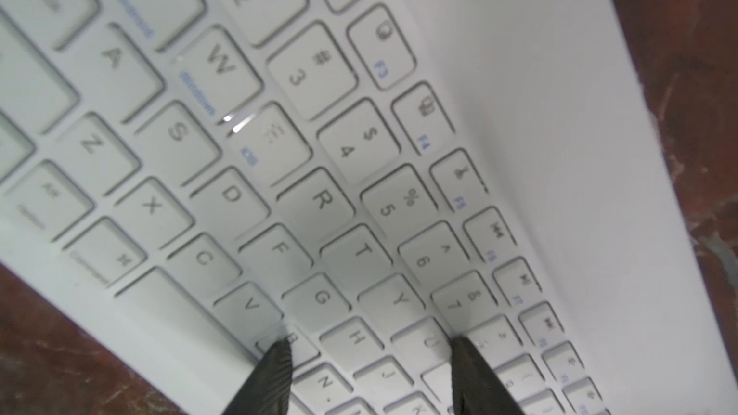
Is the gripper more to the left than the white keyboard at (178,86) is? no
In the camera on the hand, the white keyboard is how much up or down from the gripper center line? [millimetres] up by 72 mm
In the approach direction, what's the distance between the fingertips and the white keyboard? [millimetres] 5 mm
